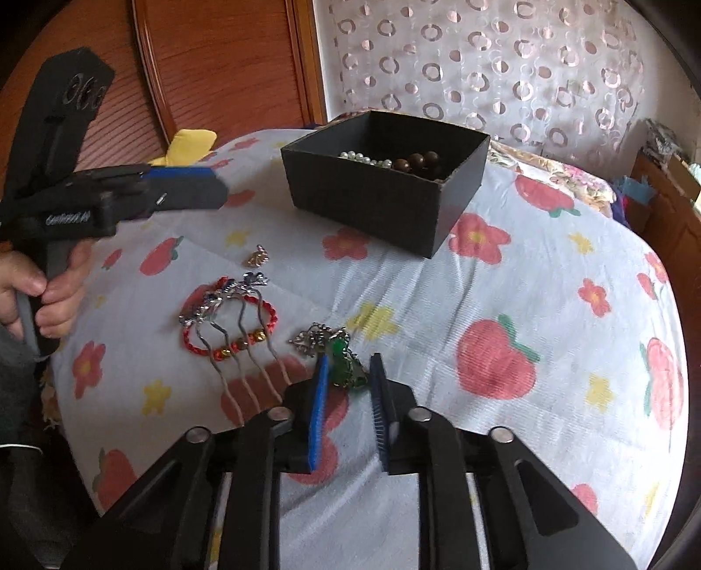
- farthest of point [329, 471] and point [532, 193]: Point [532, 193].
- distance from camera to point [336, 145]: 22.7 cm.
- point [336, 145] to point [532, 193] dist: 20.7 cm.
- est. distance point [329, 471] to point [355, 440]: 1.9 cm.
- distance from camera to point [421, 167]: 19.3 cm.
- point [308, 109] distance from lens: 113.6 cm.
